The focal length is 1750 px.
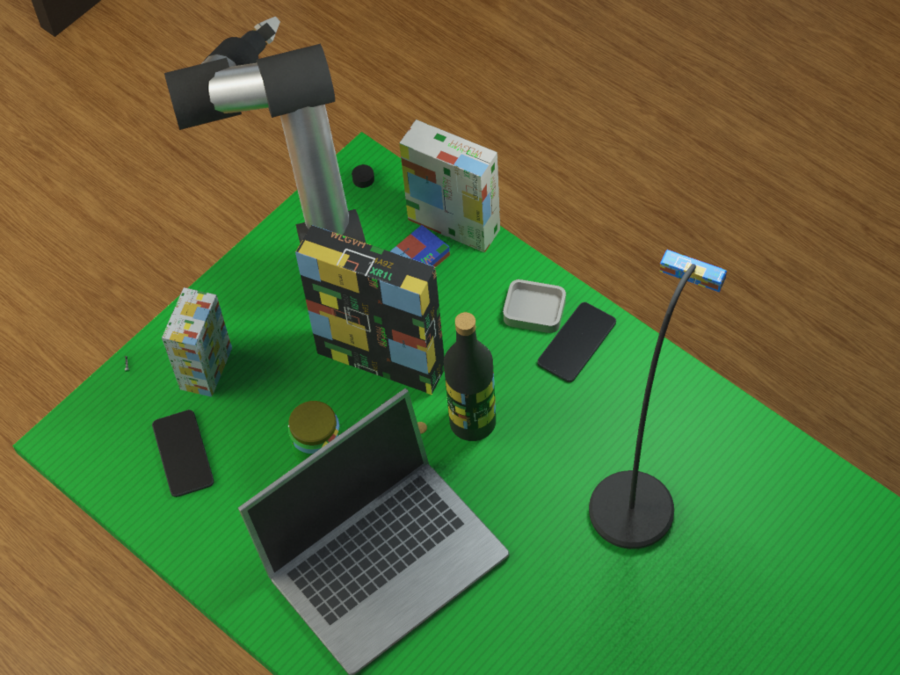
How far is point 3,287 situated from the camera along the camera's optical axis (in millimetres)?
4030

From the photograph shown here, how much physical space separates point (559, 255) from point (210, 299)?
137.1 cm

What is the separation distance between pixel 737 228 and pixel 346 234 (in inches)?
56.45

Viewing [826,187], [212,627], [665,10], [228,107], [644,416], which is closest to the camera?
[644,416]

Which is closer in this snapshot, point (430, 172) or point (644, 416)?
point (644, 416)

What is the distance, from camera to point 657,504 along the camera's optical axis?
2.724m

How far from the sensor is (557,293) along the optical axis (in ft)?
9.687

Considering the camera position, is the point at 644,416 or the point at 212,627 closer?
the point at 644,416

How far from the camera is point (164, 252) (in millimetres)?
4061

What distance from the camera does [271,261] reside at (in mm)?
3025

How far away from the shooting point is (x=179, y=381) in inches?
113.11

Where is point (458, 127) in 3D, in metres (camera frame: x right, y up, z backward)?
(0.020, 0.504, -4.214)

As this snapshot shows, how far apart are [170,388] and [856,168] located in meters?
1.911

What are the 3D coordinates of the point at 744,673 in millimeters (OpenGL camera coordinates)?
(436, -497, -2590)

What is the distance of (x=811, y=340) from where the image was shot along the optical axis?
12.633ft

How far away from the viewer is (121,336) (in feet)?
12.941

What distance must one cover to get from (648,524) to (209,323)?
2.499 ft

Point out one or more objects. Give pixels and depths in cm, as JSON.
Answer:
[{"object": "bottle", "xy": [469, 383], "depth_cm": 266.4}]
